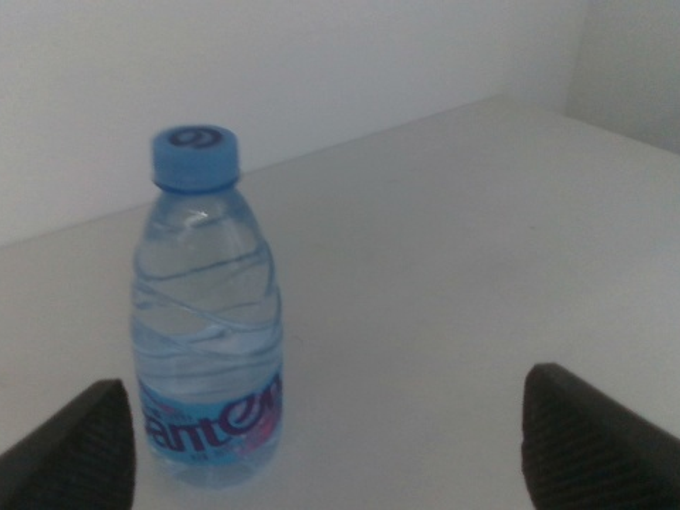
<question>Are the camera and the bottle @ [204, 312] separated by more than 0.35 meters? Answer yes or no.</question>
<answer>no</answer>
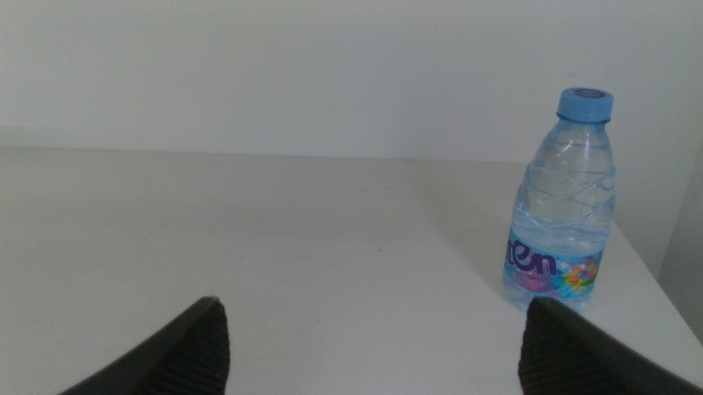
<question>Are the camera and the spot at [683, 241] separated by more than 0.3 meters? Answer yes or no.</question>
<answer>yes</answer>
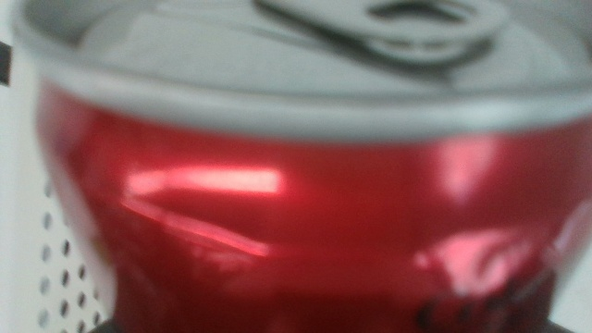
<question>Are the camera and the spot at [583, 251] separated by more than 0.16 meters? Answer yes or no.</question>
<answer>yes</answer>
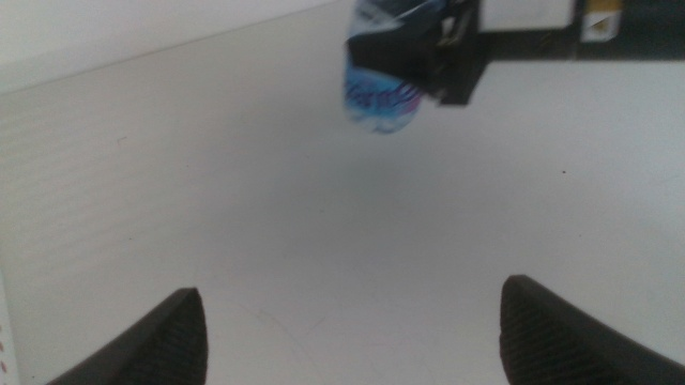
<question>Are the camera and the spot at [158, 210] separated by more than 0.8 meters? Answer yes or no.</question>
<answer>no</answer>
